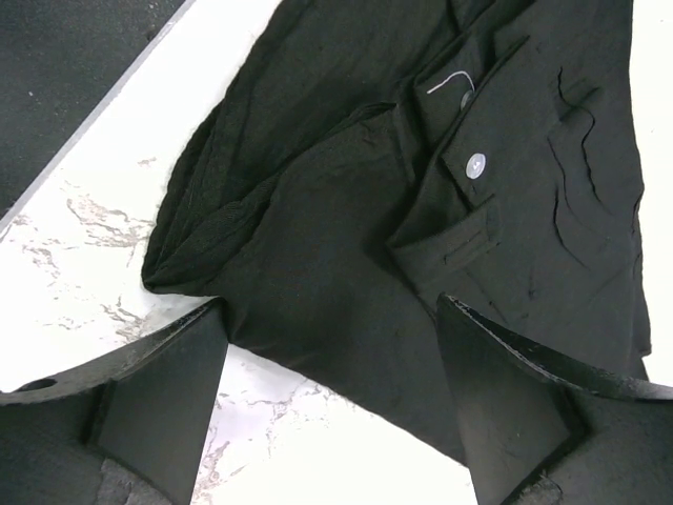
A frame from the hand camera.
Prompt: Give me the side offset to the black cloth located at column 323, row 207, measured from the fingertips. Roughly is fine.
Response: 2 millimeters left

Prompt: State the lateral offset of the small white button located at column 475, row 167 with respect to the gripper tips. Roughly is fine.
Response: 66 millimeters right

